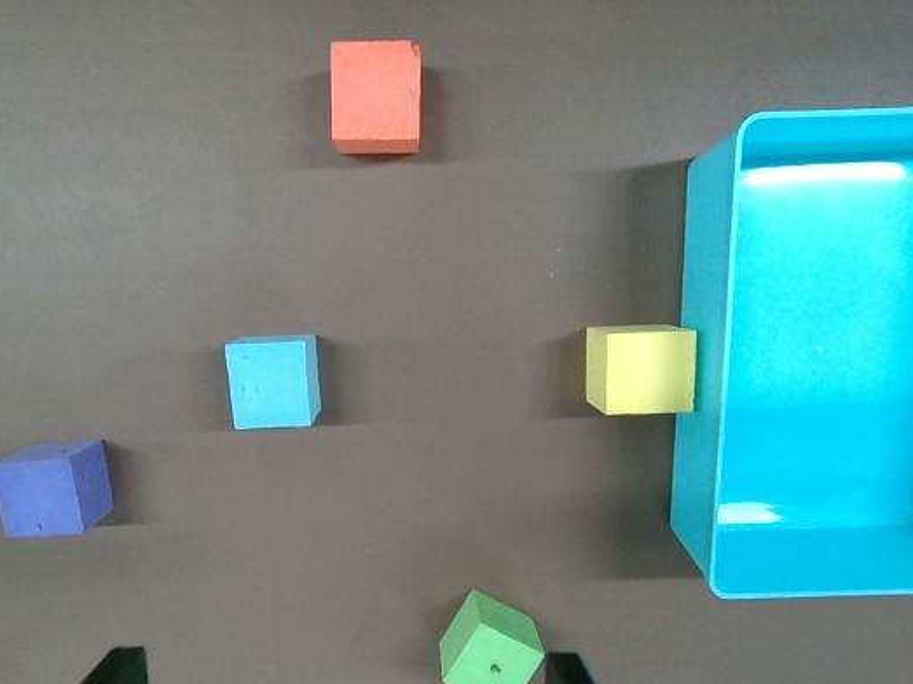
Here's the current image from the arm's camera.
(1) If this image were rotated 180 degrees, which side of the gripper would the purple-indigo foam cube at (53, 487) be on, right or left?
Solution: right
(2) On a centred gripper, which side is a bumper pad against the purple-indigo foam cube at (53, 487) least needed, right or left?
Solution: right
